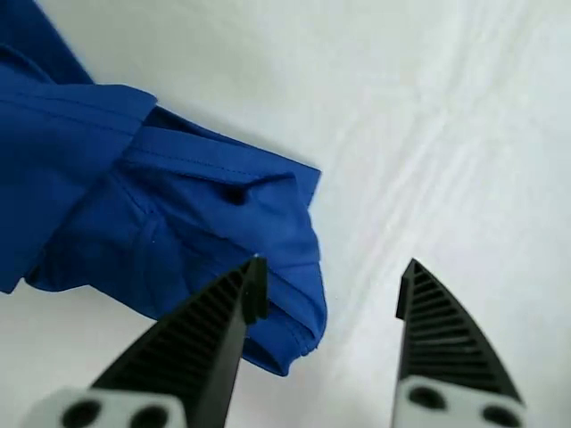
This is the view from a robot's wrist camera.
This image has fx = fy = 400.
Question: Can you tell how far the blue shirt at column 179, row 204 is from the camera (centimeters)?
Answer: 18.8 centimeters

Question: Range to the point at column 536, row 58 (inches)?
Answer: 7.1 inches

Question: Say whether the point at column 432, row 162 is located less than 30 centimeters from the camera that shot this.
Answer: yes

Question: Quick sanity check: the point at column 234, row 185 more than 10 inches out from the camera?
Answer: no

